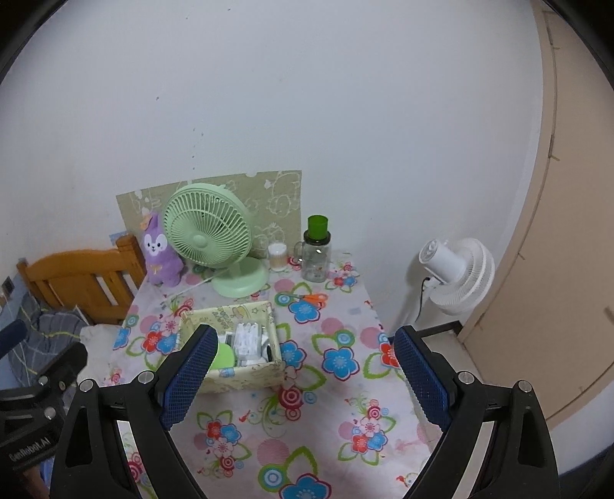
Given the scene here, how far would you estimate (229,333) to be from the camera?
1.619 ft

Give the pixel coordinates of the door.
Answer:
[568, 269]

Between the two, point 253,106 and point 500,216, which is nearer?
point 253,106

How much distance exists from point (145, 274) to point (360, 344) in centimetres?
72.9

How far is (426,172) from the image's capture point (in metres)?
0.667

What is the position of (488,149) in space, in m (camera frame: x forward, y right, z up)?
(0.620, 0.697, 0.430)

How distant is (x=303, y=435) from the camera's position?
34.5 cm

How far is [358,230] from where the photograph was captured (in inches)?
30.40

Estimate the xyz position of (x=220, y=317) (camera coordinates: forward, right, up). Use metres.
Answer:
(0.476, -0.181, -0.118)

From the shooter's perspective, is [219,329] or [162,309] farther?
[162,309]

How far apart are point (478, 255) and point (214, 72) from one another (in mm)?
954

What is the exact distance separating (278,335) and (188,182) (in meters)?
0.485

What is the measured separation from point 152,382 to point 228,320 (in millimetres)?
444

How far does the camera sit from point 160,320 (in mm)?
545

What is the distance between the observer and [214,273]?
0.681 m

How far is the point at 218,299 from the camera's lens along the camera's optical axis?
619 mm

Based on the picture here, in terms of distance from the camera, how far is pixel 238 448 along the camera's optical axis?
316 mm

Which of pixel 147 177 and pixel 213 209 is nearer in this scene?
pixel 213 209
